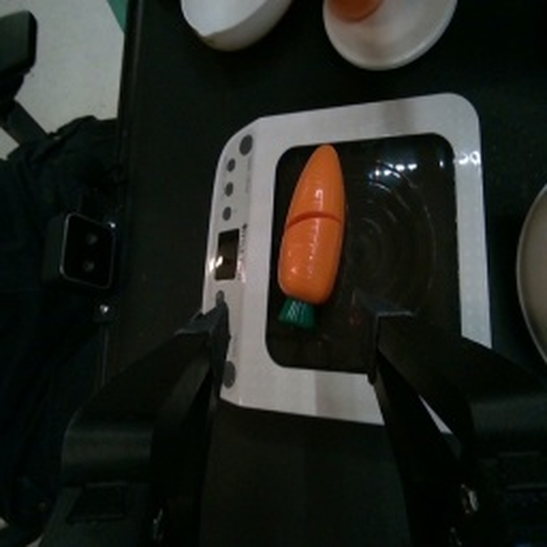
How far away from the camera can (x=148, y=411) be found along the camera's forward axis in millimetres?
75

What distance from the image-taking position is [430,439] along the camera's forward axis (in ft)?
0.35

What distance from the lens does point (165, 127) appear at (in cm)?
32.6

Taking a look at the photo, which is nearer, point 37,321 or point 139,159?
point 139,159

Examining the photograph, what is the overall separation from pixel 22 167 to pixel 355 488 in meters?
0.54

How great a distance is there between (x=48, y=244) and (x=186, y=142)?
0.444 feet

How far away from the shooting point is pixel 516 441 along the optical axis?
7.1 cm

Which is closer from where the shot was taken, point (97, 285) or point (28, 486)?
point (97, 285)

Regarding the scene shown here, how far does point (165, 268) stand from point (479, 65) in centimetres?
27.0

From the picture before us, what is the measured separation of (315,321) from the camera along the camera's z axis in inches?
8.58

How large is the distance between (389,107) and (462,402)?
19.0cm

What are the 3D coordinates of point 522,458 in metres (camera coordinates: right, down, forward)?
(0.053, 0.029, 0.071)

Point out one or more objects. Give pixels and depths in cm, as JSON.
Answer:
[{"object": "carrot", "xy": [310, 219], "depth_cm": 20.2}]

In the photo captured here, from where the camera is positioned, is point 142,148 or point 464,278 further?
point 142,148

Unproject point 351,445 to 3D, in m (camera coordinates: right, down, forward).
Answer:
(0.050, 0.081, 0.213)

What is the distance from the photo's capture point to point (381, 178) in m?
0.22

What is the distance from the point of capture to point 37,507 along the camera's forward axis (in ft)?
1.43

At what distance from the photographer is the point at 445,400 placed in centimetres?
8.0
